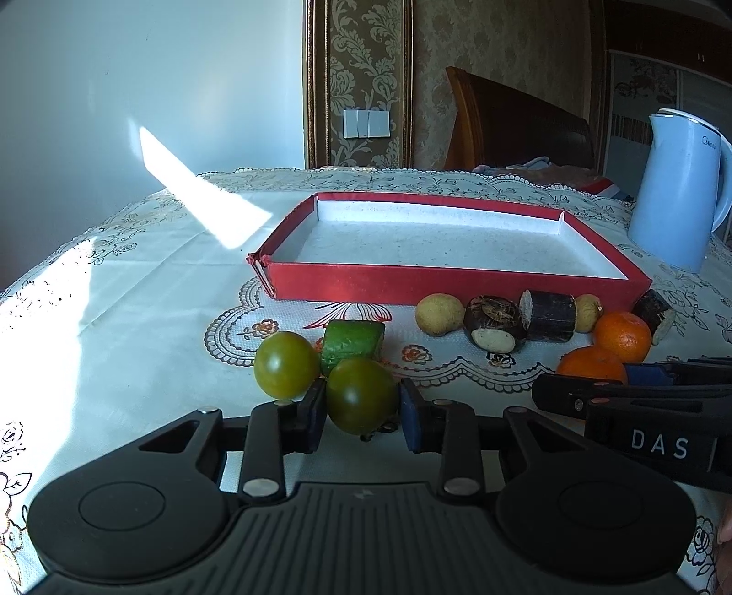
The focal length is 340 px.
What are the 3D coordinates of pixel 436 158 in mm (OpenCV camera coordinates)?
(291, -577, 1241)

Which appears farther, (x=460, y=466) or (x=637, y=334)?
(x=637, y=334)

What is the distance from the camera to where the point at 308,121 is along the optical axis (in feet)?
2.717

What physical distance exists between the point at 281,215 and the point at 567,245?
1.163 ft

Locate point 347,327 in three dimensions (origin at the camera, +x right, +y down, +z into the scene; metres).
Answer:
(-0.007, 0.011, 0.171)

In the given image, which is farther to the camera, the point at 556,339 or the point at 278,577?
the point at 556,339

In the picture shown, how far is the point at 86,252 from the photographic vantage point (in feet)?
1.104

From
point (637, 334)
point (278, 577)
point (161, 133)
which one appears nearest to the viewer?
point (278, 577)

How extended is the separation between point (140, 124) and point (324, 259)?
0.751 meters

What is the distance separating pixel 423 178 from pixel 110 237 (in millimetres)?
550

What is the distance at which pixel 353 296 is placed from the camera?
0.770ft

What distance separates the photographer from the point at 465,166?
1202 mm

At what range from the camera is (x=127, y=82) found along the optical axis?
564 mm

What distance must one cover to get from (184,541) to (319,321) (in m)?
0.186

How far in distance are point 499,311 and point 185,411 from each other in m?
0.186

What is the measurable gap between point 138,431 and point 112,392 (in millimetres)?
41

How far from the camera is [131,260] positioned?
12.20 inches

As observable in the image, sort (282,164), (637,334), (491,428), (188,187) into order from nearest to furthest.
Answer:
(491,428)
(637,334)
(188,187)
(282,164)

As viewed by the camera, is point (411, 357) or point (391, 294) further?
point (391, 294)

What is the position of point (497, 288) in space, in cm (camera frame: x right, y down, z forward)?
(9.0, -1.1, 21.6)

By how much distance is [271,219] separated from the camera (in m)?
0.399

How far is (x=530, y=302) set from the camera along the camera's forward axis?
7.75 inches

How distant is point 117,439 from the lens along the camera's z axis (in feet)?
0.426
